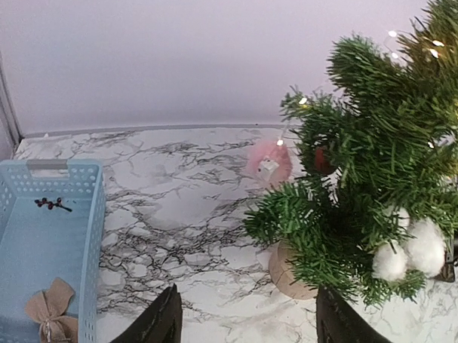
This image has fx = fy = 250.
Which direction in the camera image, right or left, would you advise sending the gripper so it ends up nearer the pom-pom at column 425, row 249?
Right.
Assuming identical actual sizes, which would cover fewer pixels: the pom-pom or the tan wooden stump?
The tan wooden stump.
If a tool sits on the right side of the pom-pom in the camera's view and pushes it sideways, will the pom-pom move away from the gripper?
No.
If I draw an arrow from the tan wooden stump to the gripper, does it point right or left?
Left.
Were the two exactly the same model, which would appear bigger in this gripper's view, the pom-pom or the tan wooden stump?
The pom-pom.
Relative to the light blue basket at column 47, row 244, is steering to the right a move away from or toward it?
Away from.
